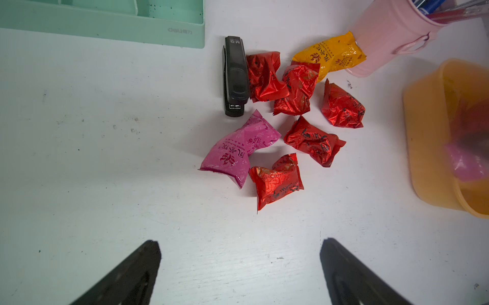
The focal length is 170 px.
Project the fingertip-to-pink pen cup at [391, 34] vector onto the approach axis: how long is it?
=> 226mm
Before approaching the black stapler at [235, 76], how far must I move horizontally and vertically to be lined up?
=> left by 9mm and up by 68mm
State the up/down offset of the pink pen cup at [391, 34] from the gripper's pointing line in the gripper's frame.
=> up by 117mm
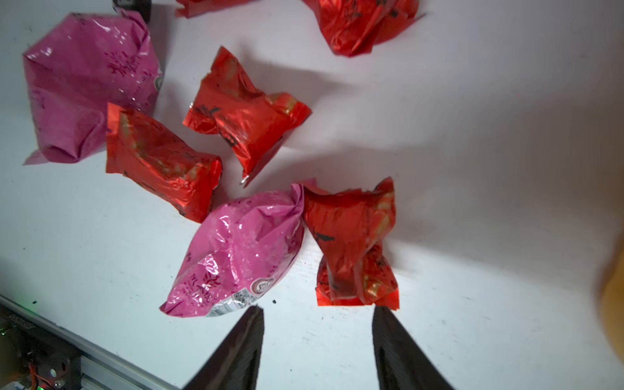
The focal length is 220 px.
Project the fingertip-to-red bag at [354, 243] vector onto the approach axis: how long is it?
=> 25mm
Before approaching the red bag at [354, 243], how far must I move horizontally and vertically to be lined up?
=> right by 20mm and up by 18mm
